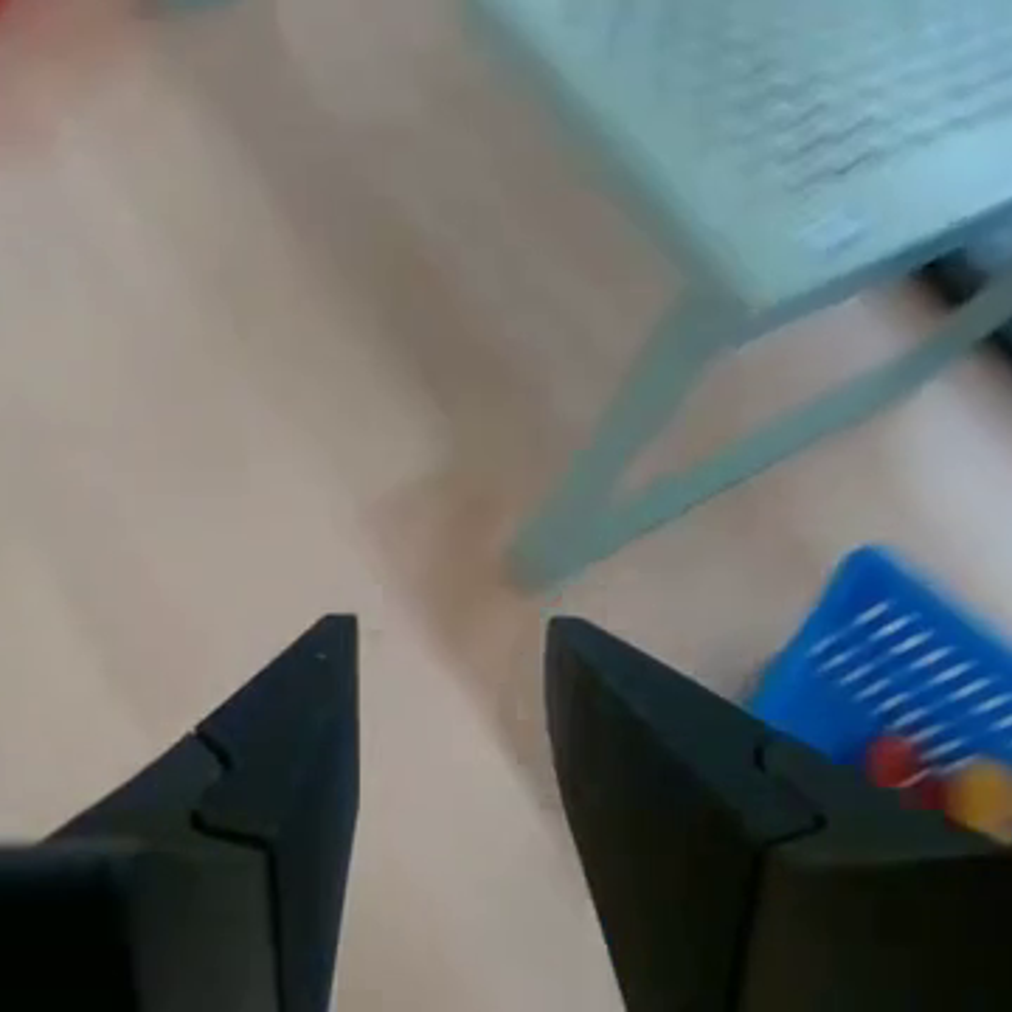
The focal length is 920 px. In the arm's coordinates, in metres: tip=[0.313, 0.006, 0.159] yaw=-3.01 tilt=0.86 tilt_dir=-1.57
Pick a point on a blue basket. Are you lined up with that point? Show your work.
Blue basket: at (892, 664)
Spot straight below the gripper: (326, 853)
Gap right in the image ≈ 0.174 m
Gap up in the image ≈ 0.055 m
Image right, in the arm's axes = (cos(yaw), sin(yaw)) = (cos(-3.01), sin(-3.01)) = (-0.991, -0.131)
Image up, in the arm's axes = (-sin(yaw), cos(yaw)) = (0.131, -0.991)
Move = gap right × image right + gap up × image up = 0.174 × (-0.991, -0.131) + 0.055 × (0.131, -0.991) = (-0.165, -0.077) m
Goal = tip + move = (0.313, 0.006) + (-0.165, -0.077) = (0.148, -0.071) m
Length of the move = √((-0.165)² + (-0.077)²) = 0.182 m
Lined up (within 0.02 m)? 0.182 ≥ 0.02, so no
